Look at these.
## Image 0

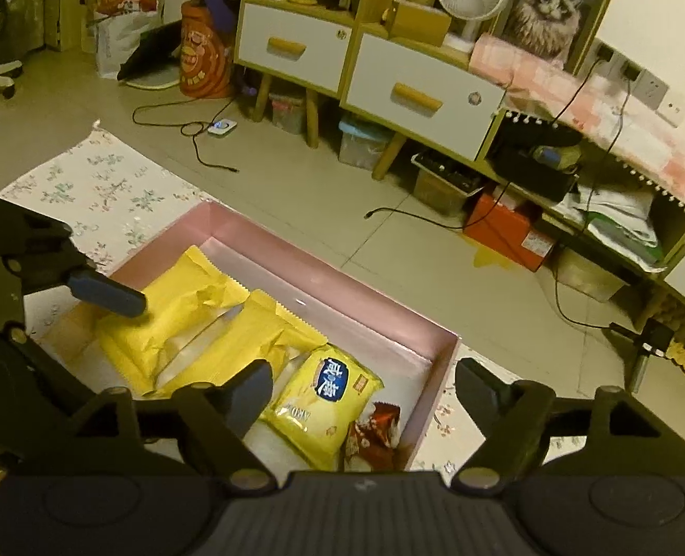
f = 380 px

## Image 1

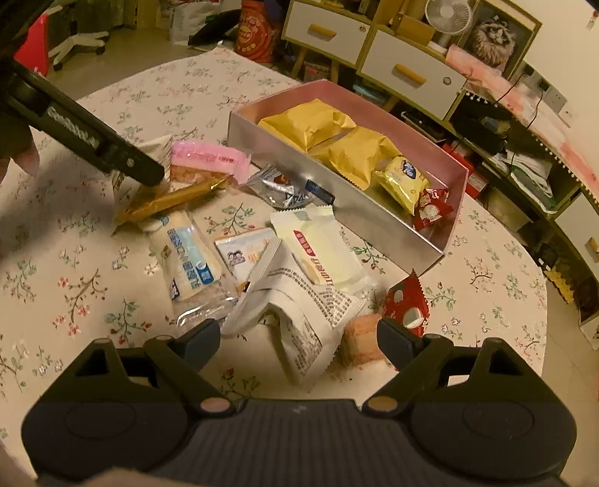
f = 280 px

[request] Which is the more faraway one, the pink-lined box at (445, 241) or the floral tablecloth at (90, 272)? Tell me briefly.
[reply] The pink-lined box is more distant.
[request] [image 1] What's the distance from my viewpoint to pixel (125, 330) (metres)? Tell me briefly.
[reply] Somewhere near 0.170 m.
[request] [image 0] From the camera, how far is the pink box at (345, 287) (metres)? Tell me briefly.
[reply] Roughly 0.323 m.
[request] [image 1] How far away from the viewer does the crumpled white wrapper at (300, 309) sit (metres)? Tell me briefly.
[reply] About 0.163 m from the camera.
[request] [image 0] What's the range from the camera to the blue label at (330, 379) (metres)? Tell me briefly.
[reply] Maybe 0.268 m.
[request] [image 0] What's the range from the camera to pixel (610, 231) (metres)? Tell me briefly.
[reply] Maybe 0.745 m.
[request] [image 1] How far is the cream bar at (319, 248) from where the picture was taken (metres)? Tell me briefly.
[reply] Approximately 0.237 m.
